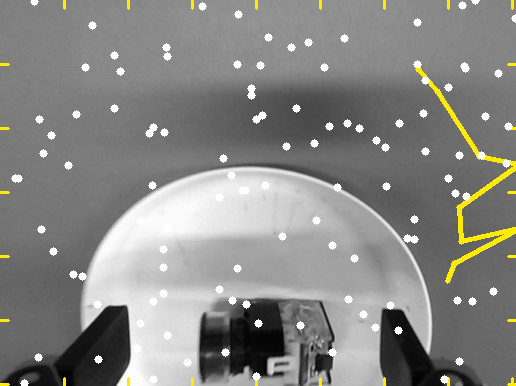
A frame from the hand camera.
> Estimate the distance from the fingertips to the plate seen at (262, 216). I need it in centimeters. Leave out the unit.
7.1
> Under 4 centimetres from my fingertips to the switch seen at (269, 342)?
no
